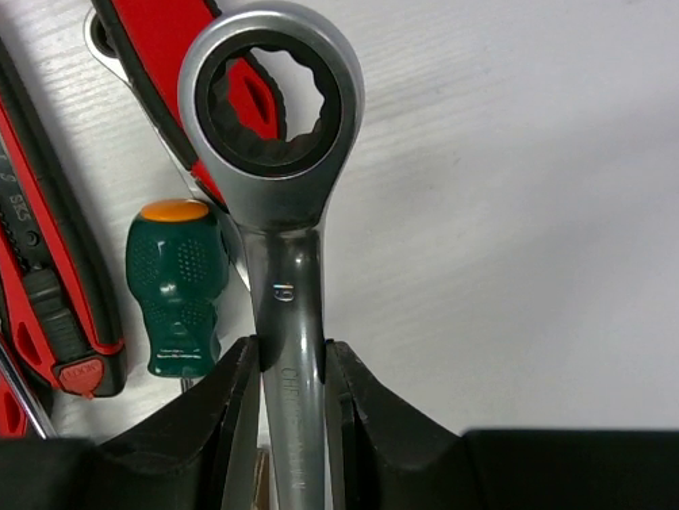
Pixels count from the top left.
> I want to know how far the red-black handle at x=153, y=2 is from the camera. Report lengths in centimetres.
Looking through the camera, the red-black handle at x=153, y=2 is about 15.6 cm away.
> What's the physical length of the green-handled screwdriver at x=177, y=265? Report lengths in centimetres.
The object referred to as the green-handled screwdriver at x=177, y=265 is roughly 6.0 cm long.
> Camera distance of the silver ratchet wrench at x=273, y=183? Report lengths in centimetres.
The camera is separated from the silver ratchet wrench at x=273, y=183 by 11.3 cm.
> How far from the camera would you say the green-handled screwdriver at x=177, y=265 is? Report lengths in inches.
Seen from the camera, the green-handled screwdriver at x=177, y=265 lies at a depth of 6.6 in.
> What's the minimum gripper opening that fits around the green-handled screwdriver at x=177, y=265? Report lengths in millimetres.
The span of the green-handled screwdriver at x=177, y=265 from edge to edge is 28 mm.
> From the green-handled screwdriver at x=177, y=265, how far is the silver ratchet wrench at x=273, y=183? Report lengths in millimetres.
A straight line from the green-handled screwdriver at x=177, y=265 to the silver ratchet wrench at x=273, y=183 would be 66 mm long.
